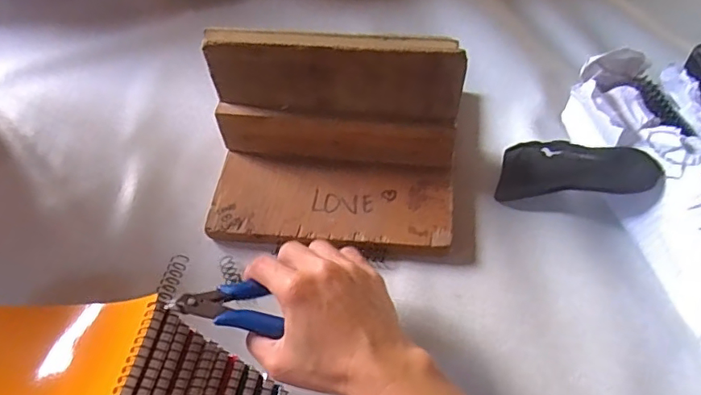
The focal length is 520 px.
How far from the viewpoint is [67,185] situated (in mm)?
500

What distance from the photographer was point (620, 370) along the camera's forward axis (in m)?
0.37

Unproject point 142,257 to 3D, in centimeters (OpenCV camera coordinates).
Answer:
(-17.8, 5.1, 44.7)

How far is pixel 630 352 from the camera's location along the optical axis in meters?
0.38

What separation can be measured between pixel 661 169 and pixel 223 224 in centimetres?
35.1

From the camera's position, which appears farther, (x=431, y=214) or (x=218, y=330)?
(x=431, y=214)

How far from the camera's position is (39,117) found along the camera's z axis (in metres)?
0.56

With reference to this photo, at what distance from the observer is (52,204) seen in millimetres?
485

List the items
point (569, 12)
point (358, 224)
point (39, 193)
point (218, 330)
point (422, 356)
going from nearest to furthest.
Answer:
point (422, 356), point (218, 330), point (358, 224), point (39, 193), point (569, 12)

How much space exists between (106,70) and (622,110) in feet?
1.75

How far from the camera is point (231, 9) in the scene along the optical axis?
2.140 feet

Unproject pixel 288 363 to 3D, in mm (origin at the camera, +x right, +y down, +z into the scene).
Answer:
(-38, 101, 319)

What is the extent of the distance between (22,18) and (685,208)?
76.6 cm

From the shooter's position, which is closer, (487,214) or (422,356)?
(422,356)

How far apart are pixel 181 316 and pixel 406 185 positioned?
0.21 metres

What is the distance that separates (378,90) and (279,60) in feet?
0.27

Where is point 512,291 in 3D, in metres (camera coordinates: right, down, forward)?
(0.127, 0.073, 0.408)

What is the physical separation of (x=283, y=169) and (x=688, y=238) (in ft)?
1.06

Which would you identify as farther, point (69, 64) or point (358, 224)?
point (69, 64)

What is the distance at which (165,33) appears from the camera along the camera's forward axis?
0.63m

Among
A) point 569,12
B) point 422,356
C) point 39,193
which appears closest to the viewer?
point 422,356

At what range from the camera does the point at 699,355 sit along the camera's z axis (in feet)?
1.20

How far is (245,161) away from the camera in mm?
479
